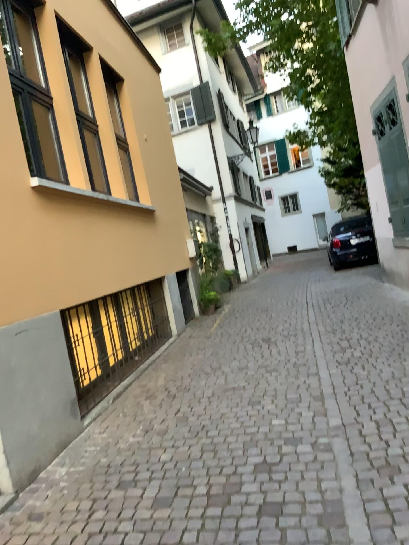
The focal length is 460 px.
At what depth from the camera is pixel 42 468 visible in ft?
10.1

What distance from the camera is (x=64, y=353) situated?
144 inches

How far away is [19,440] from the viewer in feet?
9.55

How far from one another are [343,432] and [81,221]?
2.99 metres

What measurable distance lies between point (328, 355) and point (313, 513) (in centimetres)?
246

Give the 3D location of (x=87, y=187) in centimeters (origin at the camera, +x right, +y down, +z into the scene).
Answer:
(-120, -82, 472)

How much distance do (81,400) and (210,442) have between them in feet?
4.51

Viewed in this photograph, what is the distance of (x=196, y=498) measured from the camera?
2.39m

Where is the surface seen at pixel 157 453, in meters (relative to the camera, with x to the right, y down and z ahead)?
(-0.30, 1.22, 2.98)

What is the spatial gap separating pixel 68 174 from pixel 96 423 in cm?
236

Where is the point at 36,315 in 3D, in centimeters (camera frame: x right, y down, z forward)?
(-123, 36, 335)

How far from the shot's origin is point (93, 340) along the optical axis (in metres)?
4.50

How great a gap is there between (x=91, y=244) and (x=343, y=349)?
2.71 m

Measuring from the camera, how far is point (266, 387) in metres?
3.88

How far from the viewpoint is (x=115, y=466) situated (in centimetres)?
291

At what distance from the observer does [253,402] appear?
3.60 metres

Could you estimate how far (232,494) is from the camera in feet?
7.80

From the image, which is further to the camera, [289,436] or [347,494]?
[289,436]

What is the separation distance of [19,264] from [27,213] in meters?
0.46
